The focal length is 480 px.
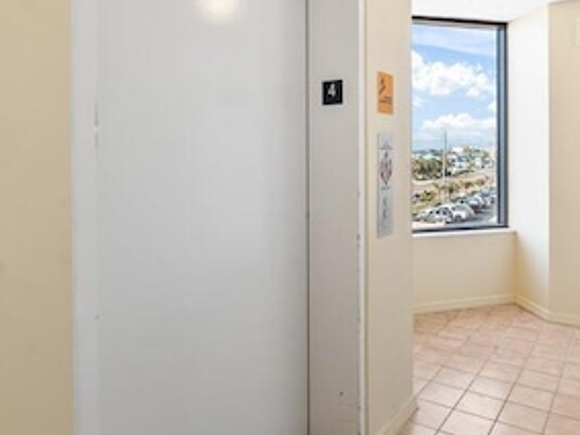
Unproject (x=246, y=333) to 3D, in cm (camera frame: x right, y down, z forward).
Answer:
(-14, 41, 192)

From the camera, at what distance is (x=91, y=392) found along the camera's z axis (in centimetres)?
110

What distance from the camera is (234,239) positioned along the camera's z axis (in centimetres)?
181

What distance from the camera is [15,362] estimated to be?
98cm

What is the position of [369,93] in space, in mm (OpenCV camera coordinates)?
(349, -534, 1937)

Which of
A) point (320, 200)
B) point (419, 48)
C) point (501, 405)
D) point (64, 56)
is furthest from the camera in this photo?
point (419, 48)

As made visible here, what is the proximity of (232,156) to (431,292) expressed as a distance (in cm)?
257

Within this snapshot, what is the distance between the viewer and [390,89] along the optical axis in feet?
6.78

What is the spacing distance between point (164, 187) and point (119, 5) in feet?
1.80

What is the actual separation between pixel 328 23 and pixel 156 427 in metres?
1.56

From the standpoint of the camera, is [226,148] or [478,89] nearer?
[226,148]

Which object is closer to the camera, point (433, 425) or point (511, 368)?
point (433, 425)

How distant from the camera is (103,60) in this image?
133 centimetres

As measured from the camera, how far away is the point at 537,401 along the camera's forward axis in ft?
8.18

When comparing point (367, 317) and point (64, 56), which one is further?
point (367, 317)

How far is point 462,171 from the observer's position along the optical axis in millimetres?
3843

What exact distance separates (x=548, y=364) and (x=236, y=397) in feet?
6.64

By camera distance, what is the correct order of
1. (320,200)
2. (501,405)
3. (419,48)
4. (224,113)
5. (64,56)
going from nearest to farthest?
(64,56)
(224,113)
(320,200)
(501,405)
(419,48)

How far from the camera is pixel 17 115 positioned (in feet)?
2.98

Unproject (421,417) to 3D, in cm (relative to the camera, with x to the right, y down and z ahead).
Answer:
(67, 94, 245)

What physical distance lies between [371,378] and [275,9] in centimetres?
160

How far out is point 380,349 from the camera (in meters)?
2.19
